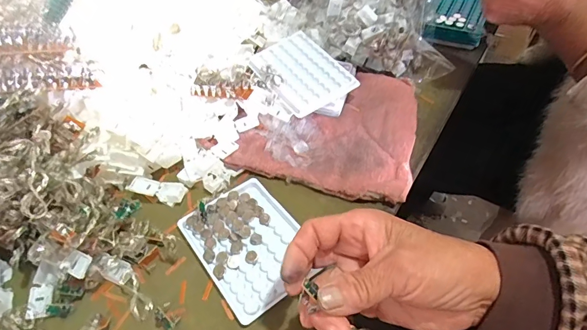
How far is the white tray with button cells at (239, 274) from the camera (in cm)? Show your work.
Edges: (217, 196), (283, 298)
Physical size ~ 11.6 cm
Size in pixels = sqrt((283 - 217)**2 + (298 - 196)**2) = 121 px
Focal length ~ 380 px
Distance from the camera = focal length * physical size / size in pixels = 380 * 11.6 / 121 = 36.4 cm
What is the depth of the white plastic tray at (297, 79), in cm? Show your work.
Edges: (262, 50), (338, 115)
Physical size ~ 13.0 cm
Size in pixels = sqrt((338 - 262)**2 + (115 - 50)**2) = 100 px
Distance from the camera = focal length * physical size / size in pixels = 380 * 13.0 / 100 = 49.4 cm
